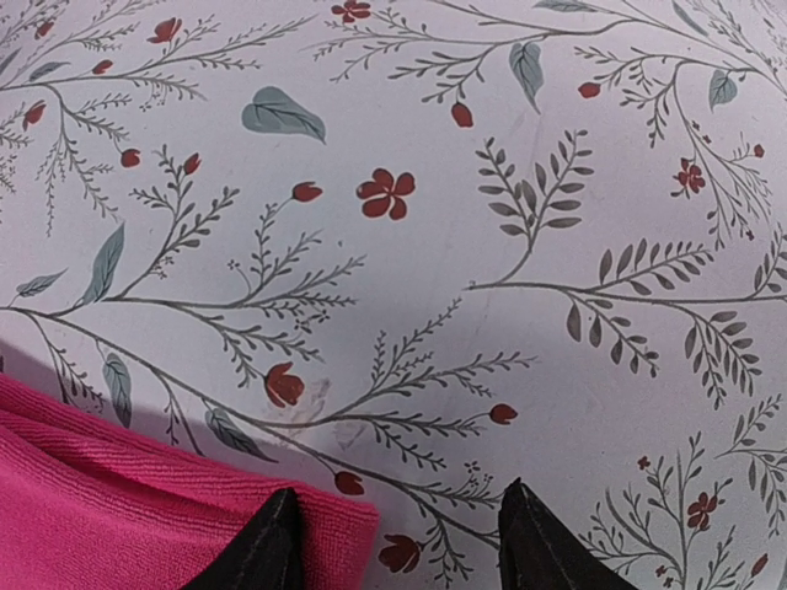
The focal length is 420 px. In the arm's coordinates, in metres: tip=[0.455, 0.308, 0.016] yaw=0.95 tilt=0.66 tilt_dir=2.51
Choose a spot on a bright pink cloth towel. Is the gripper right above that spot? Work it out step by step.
Bright pink cloth towel: pixel (107, 509)
Spot straight below the gripper: (401, 498)
Offset right in the picture: about -0.082 m
Offset up in the picture: about -0.008 m
Picture right, in the arm's axes = (cos(yaw), sin(yaw)) = (cos(0.95), sin(0.95)) = (0.582, 0.813)
Picture up, in the arm's axes = (-sin(yaw), cos(yaw)) = (-0.813, 0.582)
Move = offset right * picture right + offset up * picture up = -0.082 * (0.582, 0.813) + (-0.008) * (-0.813, 0.582) = (-0.041, -0.071) m
Target = tip + move = (0.455, 0.308) + (-0.041, -0.071) = (0.414, 0.237) m
Distance to move = sqrt((-0.041)^2 + (-0.071)^2) = 0.082 m
Lined up (within 0.02 m)? 0.082 >= 0.02, so no
